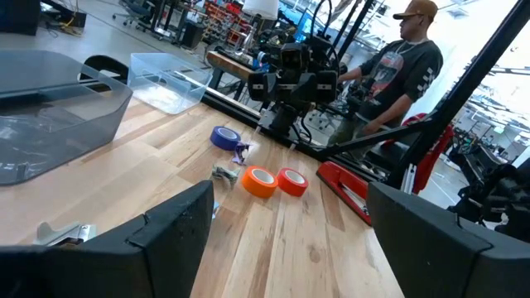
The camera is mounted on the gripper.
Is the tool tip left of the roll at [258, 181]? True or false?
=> false
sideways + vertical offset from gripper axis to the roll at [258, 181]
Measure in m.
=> left 0.025 metres, down 0.149 metres
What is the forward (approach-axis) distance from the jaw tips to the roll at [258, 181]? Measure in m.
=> ~0.315 metres
